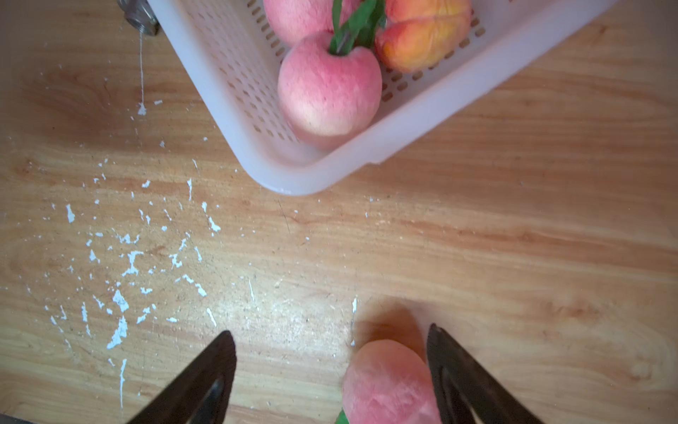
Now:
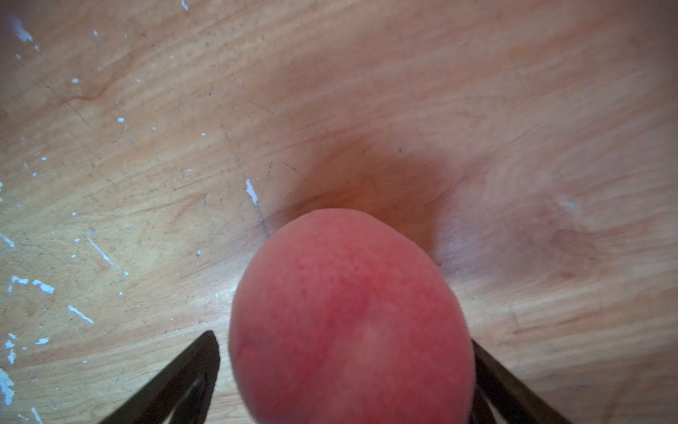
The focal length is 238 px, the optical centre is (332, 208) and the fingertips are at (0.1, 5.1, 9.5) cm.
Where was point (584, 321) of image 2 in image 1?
out of view
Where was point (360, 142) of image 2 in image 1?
[418, 311]
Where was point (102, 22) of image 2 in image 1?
[324, 199]
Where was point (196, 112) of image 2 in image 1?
[347, 256]
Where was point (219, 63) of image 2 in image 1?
[369, 244]
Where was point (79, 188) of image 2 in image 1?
[262, 254]
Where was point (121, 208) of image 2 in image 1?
[279, 275]
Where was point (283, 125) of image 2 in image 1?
[385, 284]
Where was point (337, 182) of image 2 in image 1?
[399, 323]
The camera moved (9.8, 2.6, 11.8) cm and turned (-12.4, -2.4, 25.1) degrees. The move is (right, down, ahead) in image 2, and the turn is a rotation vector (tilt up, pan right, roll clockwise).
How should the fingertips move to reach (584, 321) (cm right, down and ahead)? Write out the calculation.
Same point in image 1: out of view, so can't triangulate
Depth by eye: about 12.0 cm
Right of the camera: about 12.7 cm
Down from the camera: about 5.3 cm
Offset = (right, down, depth) - fingertips = (12.7, 5.3, 12.0) - (0.1, 5.1, 9.5) = (12.6, 0.2, 2.5) cm
Would the fingertips close on that exact spot? no
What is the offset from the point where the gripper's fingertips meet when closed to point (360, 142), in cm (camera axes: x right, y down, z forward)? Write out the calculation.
Same point in image 1: (418, 311)
Lens distortion: small
With the camera's turn undone = (418, 311) rotated by (12.4, 2.4, -25.1) degrees = (449, 211)
Parallax in x = 449 - 360 = 89 px
Pixels from centre = 449 - 332 = 117 px
Depth = (focal length * move right - pixels from centre * move ahead) / parallax = (238 * 9.8 - 117 * 11.8) / 89 = (2332.4 - 1380.6) / 89 = 951.8 / 89 = 10.7 cm
Right of the camera: about 1.2 cm
Down from the camera: about -2.8 cm
Offset = (right, down, depth) - fingertips = (1.2, -2.8, 10.7) - (0.1, 5.1, 9.5) = (1.1, -7.9, 1.2) cm
Would the fingertips close on that exact spot? no
